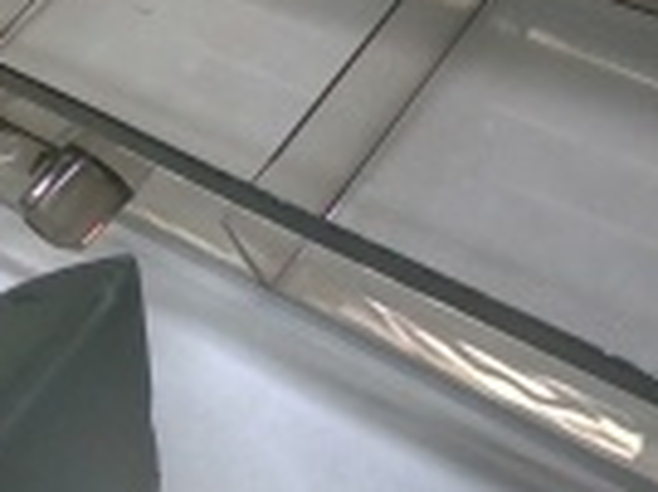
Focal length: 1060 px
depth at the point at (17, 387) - 7 centimetres
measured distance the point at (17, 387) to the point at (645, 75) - 11 centimetres
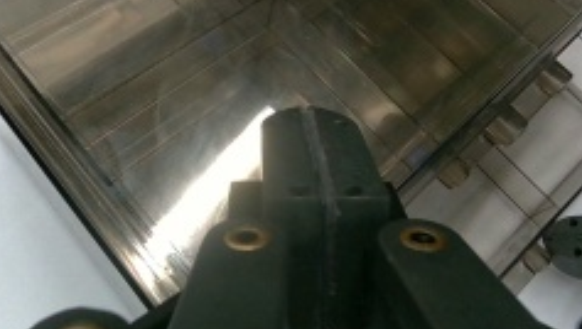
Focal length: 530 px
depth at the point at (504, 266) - 23 centimetres
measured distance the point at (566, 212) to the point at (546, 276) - 3 centimetres
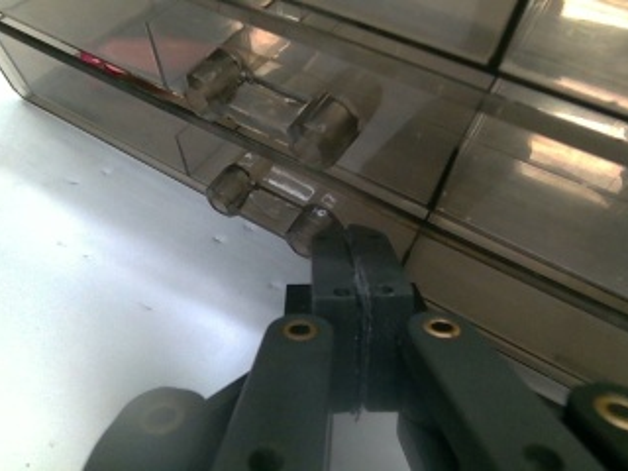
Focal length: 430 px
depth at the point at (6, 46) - 13 centimetres
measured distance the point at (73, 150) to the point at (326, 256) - 11 centimetres
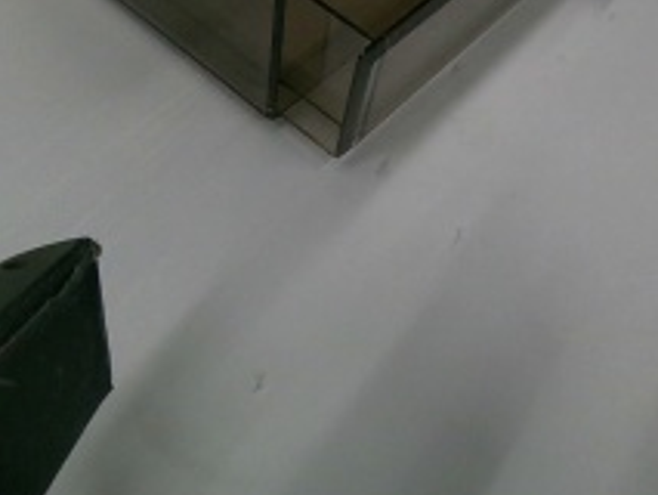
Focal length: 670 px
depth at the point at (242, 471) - 11 centimetres
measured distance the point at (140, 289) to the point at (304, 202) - 4 centimetres
